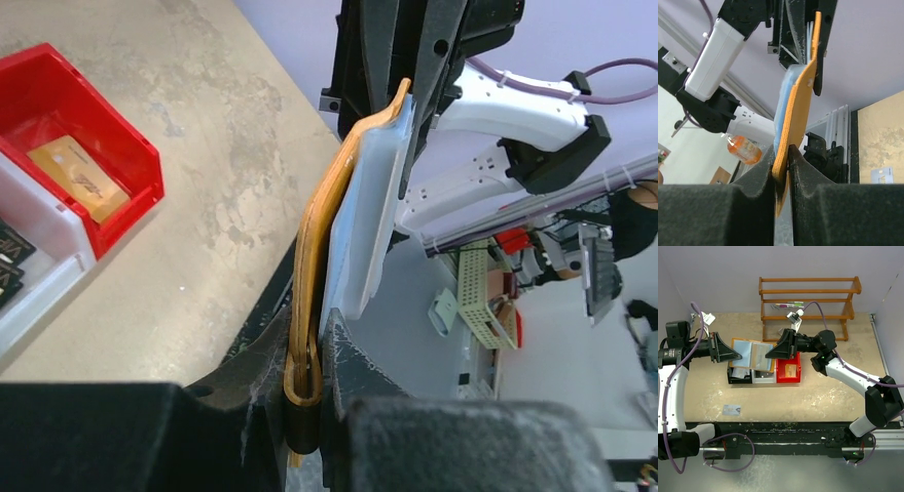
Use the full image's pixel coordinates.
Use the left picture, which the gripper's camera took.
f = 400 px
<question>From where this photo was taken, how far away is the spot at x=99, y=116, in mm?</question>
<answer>419 mm</answer>
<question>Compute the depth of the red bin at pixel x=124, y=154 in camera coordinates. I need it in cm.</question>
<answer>44.5 cm</answer>
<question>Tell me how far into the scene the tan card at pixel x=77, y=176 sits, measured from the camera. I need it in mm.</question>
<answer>436 mm</answer>
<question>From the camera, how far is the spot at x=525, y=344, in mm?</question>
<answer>3152 mm</answer>
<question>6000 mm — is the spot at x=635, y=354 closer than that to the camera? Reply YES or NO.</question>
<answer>YES</answer>
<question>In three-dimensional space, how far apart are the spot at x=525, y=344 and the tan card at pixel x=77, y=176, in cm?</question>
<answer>336.7 cm</answer>
